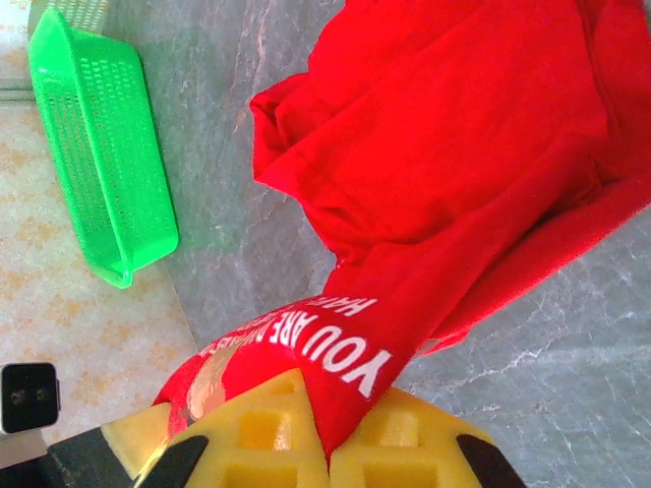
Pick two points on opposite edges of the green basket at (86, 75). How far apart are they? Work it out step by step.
Physical size ≈ 32.2 cm
Edge pixels: (76, 30), (132, 280)
Apparent size = sqrt((132 - 76)^2 + (280 - 30)^2) = 256 px
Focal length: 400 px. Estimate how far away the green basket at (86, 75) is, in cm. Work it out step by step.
Depth = focal length * physical size / apparent size = 400 * 32.2 / 256 = 50.3 cm
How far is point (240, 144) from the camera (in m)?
0.436
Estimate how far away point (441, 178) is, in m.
0.253
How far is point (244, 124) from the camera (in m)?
0.420
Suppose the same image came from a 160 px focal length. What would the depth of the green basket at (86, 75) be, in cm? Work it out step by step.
Depth = focal length * physical size / apparent size = 160 * 32.2 / 256 = 20.1 cm
